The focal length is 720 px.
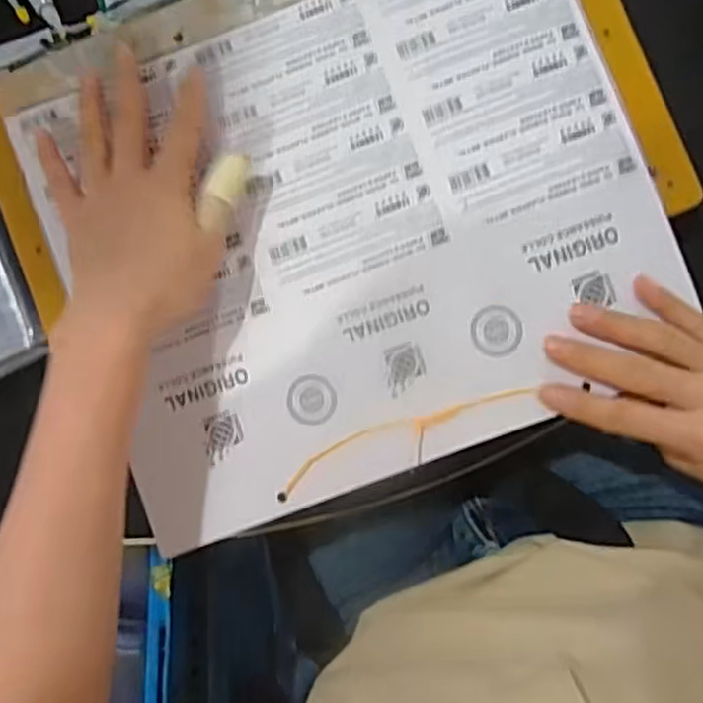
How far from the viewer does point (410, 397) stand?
403 millimetres

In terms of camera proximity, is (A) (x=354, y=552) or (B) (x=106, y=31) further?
(A) (x=354, y=552)

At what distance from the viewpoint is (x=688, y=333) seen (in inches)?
14.60

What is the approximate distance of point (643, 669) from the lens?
25.6cm

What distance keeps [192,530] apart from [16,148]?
0.24 meters

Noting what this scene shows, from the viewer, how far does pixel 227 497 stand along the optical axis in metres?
0.41

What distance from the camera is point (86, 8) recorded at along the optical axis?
16.75 inches

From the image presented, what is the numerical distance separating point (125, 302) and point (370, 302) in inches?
5.27

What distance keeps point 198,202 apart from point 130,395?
10.6 centimetres

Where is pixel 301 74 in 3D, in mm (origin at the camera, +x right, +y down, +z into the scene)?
(-28, -158, 396)

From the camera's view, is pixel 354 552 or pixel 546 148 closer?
pixel 546 148

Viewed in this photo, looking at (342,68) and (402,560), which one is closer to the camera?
(342,68)

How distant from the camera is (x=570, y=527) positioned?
447mm

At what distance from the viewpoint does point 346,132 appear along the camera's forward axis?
1.302ft

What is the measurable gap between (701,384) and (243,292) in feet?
0.79

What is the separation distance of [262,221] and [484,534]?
0.23 m

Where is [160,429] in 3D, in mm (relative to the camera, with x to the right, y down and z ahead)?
(-108, 43, 406)

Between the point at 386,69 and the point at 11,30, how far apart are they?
24.3 cm

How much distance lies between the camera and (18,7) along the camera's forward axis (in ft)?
1.40

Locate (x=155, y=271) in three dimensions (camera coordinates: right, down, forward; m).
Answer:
(-0.097, -0.040, 0.349)

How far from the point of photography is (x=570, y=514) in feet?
1.50
